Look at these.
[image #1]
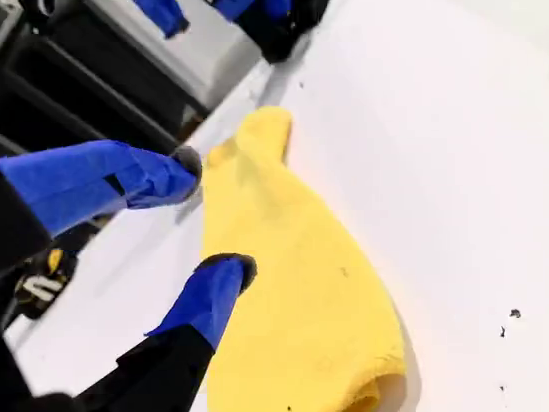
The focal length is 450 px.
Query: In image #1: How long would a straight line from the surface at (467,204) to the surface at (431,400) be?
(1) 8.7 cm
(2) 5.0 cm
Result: (1) 8.7 cm
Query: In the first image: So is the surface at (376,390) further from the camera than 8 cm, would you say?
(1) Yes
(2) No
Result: (1) Yes
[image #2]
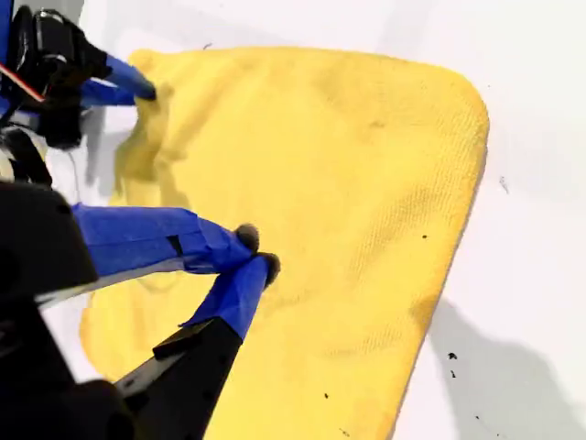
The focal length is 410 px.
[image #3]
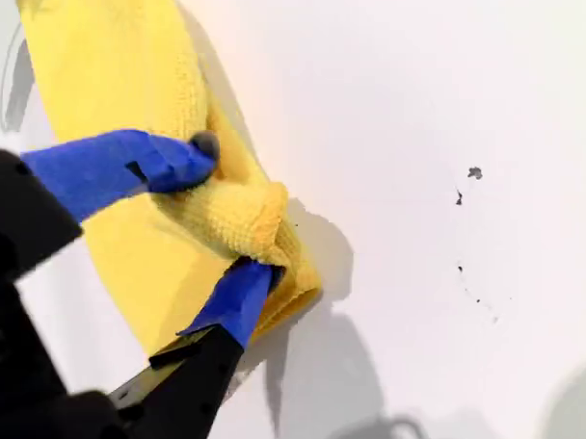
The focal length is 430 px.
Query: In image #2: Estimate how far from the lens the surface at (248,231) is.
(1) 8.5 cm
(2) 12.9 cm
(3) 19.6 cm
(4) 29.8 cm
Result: (2) 12.9 cm
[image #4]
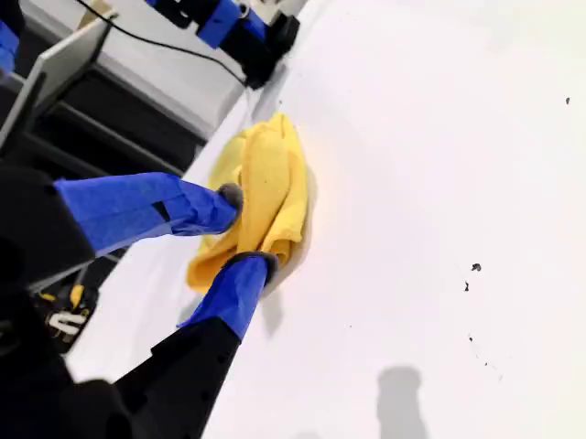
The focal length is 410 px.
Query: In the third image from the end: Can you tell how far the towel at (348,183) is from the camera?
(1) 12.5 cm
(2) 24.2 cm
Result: (2) 24.2 cm
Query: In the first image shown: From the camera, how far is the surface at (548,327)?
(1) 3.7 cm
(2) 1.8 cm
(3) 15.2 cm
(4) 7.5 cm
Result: (3) 15.2 cm
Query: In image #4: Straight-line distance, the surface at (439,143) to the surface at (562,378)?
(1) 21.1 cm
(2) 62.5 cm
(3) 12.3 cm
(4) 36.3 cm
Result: (3) 12.3 cm
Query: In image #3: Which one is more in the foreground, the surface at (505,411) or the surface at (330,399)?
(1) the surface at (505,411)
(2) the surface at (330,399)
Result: (1) the surface at (505,411)
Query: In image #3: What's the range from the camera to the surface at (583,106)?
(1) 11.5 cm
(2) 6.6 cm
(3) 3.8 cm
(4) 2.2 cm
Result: (1) 11.5 cm
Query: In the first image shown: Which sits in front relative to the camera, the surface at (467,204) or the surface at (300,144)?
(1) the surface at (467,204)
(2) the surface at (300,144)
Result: (1) the surface at (467,204)
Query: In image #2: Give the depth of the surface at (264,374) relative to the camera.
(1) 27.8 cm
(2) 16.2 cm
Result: (1) 27.8 cm
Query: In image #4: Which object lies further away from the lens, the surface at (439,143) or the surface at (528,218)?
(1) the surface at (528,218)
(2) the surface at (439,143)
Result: (2) the surface at (439,143)
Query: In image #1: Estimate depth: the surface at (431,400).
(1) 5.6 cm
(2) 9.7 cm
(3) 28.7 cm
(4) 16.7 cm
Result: (4) 16.7 cm
